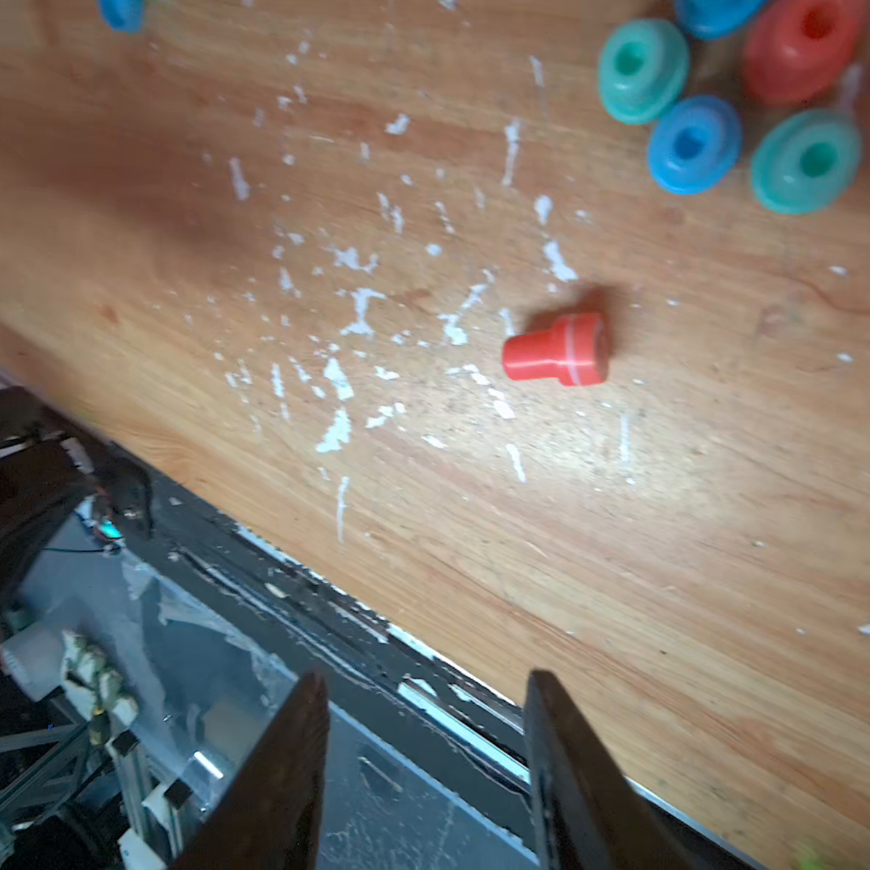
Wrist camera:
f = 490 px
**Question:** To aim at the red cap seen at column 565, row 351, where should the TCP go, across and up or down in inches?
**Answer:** 2.0 to the right / 1.1 up

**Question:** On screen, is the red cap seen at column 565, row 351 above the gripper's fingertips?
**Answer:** yes

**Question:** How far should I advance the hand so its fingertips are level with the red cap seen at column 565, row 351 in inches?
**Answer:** 4.5

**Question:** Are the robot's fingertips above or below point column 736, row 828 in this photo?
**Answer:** above

